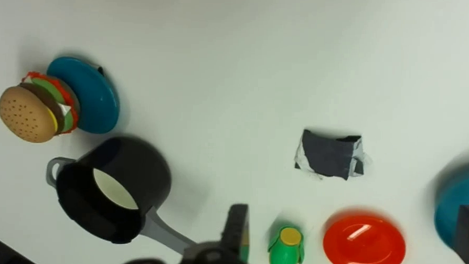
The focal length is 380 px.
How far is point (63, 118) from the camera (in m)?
0.450
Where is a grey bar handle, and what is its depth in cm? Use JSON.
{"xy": [61, 162], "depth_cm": 44.4}
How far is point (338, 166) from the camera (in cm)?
41.0
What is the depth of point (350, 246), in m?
0.469
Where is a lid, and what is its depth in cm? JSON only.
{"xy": [364, 243], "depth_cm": 46.1}
